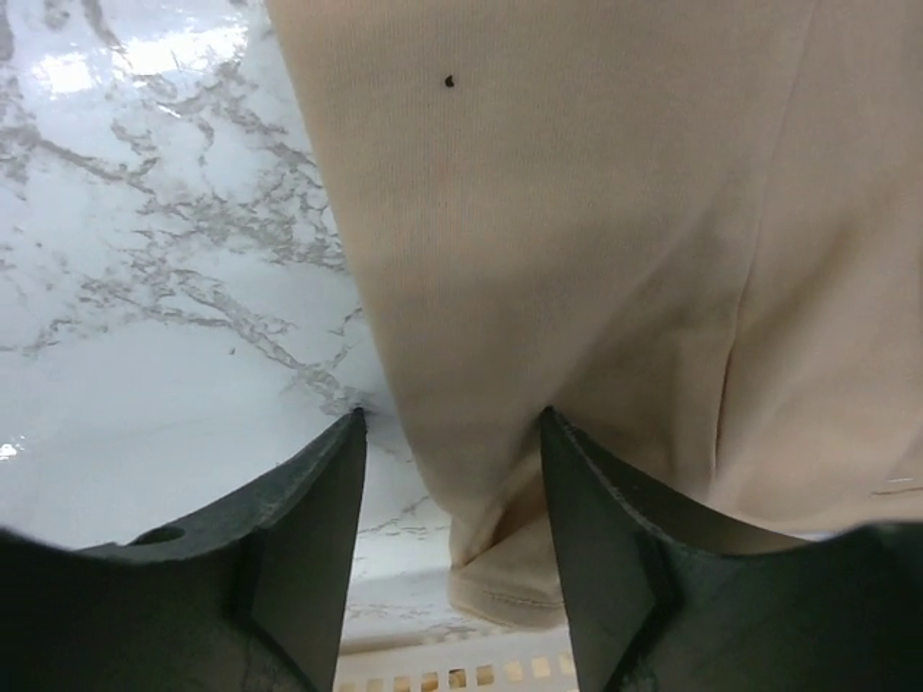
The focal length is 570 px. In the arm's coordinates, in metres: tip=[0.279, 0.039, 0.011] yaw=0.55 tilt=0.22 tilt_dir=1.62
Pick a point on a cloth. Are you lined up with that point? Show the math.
Cloth: pixel (632, 215)
Spot straight below the gripper: (451, 426)
Gap right in the image ~ 0.037 m
Gap up in the image ~ 0.059 m
Image right, in the arm's axes = (cos(yaw), sin(yaw)) = (cos(0.55), sin(0.55)) = (0.853, 0.523)
Image up, in the arm's axes = (-sin(yaw), cos(yaw)) = (-0.523, 0.853)
Move = gap right * image right + gap up * image up = 0.037 * (0.853, 0.523) + 0.059 * (-0.523, 0.853) = (0.001, 0.070) m
Target = tip + move = (0.279, 0.039) + (0.001, 0.070) = (0.280, 0.109) m
Distance to move = sqrt(0.001**2 + 0.070**2) = 0.070 m
Lined up (within 0.02 m)? 0.070 >= 0.02, so no
